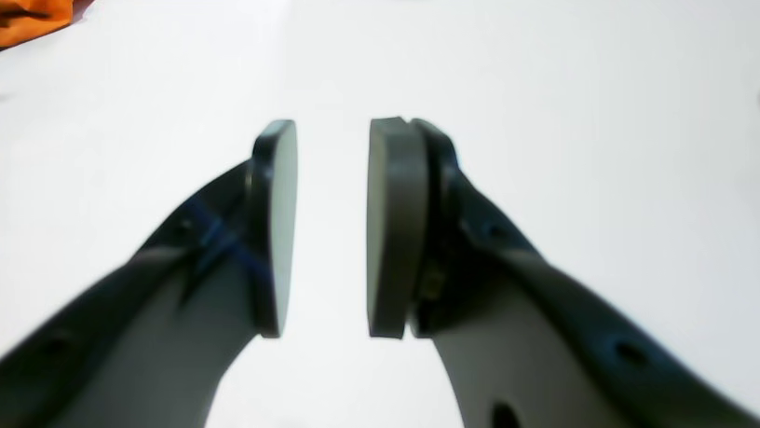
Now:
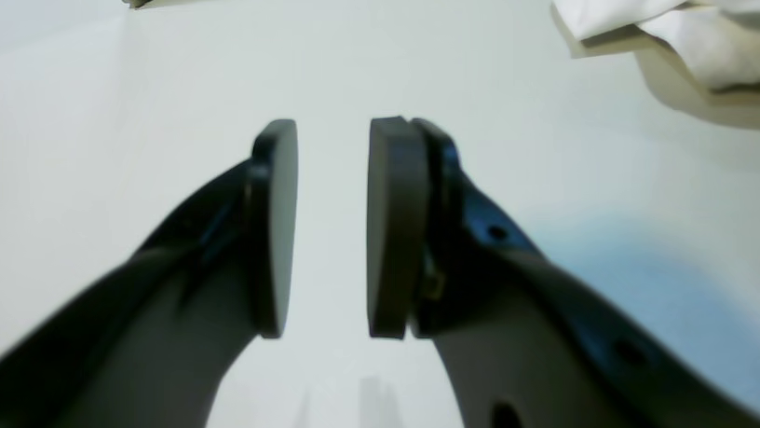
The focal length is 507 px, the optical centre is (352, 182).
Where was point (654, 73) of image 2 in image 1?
out of view
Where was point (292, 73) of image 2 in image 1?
[468, 91]
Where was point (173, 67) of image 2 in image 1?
[342, 54]
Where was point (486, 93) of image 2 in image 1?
[678, 164]
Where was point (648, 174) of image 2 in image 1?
out of view
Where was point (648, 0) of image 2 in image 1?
out of view
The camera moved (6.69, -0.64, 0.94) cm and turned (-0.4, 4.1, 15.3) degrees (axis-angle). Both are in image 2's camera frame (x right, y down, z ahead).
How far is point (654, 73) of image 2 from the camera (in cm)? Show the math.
Match in image 1: out of view, so can't triangulate
Depth ≈ 22.0 cm
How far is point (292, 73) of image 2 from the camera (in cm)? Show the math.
Match in image 1: (468, 91)
Lens distortion: small
Without the rotation = (468, 91) rotated by (0.4, -4.1, -15.3) degrees = (403, 66)
Disparity in x = 403 - 292 = 111 px
Pixels from centre = 403 - 352 = 51 px
Depth = (focal length × move right - pixels from centre × move ahead) / disparity = (507 × 6.69 - 51 × 0.94) / 111 = (3391.83 - 47.94) / 111 = 3343.89 / 111 = 30.1 cm
